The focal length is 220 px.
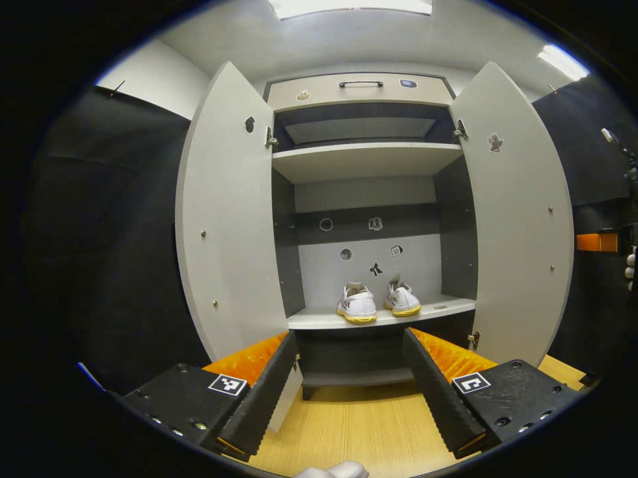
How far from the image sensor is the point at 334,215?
675 mm

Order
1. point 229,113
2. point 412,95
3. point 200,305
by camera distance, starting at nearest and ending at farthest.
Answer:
point 200,305 → point 229,113 → point 412,95

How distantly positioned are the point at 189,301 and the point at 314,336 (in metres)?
0.528

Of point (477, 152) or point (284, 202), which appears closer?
point (477, 152)

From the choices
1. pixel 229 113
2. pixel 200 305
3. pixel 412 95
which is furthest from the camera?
pixel 412 95

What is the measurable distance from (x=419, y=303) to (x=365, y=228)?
1.102 ft

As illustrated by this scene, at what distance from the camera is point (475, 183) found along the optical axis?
1.189ft

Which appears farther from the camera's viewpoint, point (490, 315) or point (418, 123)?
point (418, 123)

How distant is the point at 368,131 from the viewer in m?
0.599

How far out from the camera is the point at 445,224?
1.866ft

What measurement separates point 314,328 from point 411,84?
0.762 m

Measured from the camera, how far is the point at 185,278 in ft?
0.662

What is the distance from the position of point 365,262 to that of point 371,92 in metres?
0.577

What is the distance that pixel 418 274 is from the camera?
644mm

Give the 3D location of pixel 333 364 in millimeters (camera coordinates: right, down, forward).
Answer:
(27, 408, 509)

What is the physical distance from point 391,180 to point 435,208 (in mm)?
187

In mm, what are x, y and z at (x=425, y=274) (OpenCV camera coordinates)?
(355, 138, 640)

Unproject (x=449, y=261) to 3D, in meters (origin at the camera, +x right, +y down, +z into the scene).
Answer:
(0.384, 0.079, 0.540)

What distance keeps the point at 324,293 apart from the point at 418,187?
20.31 inches

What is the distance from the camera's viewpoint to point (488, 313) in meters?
0.312

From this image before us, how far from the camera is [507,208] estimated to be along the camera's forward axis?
10.36 inches

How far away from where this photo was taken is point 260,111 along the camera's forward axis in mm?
386

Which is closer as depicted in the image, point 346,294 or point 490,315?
point 490,315
